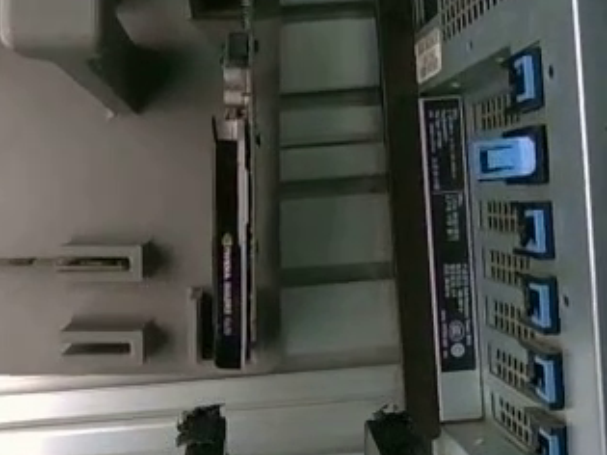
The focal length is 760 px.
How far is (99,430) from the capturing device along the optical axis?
0.345 metres

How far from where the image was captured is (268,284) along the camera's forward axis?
0.342m

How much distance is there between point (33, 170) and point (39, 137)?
0.015 m

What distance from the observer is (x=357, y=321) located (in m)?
0.352

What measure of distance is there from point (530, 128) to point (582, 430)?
0.080 metres

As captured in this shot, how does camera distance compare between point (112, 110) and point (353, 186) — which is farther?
point (353, 186)

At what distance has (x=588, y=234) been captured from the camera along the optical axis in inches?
7.27

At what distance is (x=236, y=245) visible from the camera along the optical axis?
10.48 inches

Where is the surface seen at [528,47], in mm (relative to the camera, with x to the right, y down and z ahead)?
(61, -49, 210)

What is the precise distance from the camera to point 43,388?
34.3 centimetres

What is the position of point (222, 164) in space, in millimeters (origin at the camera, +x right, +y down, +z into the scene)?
(-29, -22, 265)

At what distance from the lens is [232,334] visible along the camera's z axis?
0.269 metres

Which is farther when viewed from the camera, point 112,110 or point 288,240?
point 288,240

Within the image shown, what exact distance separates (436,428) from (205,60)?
0.635 feet

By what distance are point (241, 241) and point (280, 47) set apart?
118mm

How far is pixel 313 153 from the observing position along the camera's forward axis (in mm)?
348

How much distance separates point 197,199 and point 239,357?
0.093 meters

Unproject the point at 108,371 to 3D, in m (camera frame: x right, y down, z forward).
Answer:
(-0.088, 0.065, 0.338)

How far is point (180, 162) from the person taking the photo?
1.107ft

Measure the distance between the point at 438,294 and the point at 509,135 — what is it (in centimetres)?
13.1
